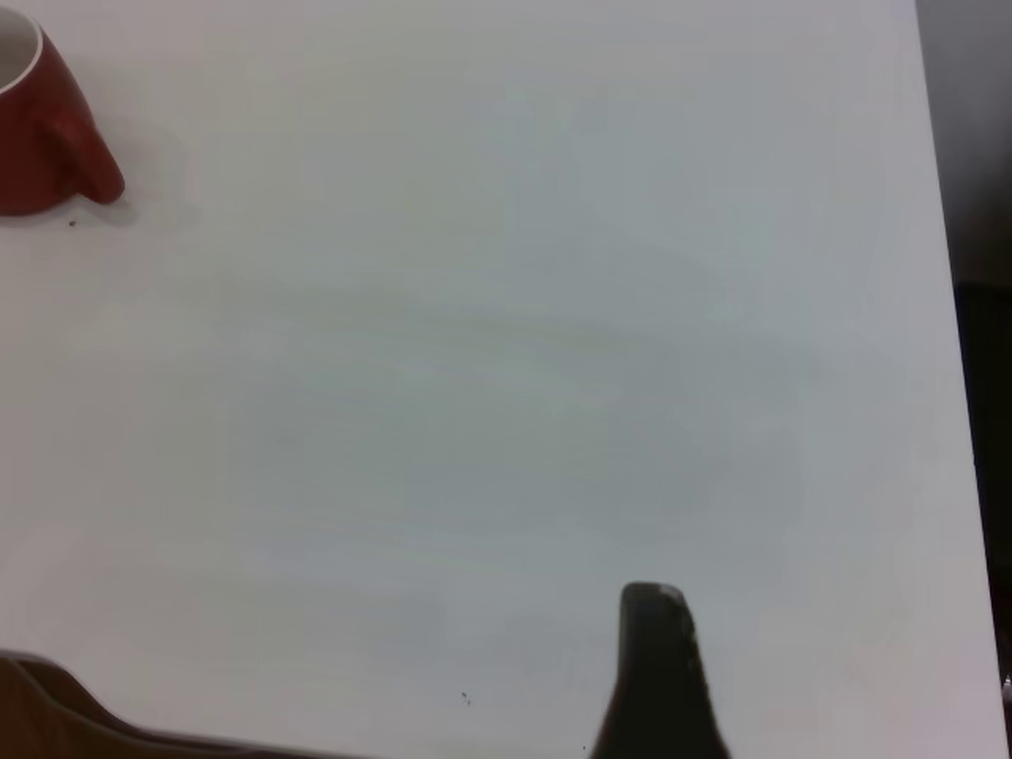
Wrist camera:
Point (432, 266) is 0.0 cm above the table.
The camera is 46.3 cm above the table.
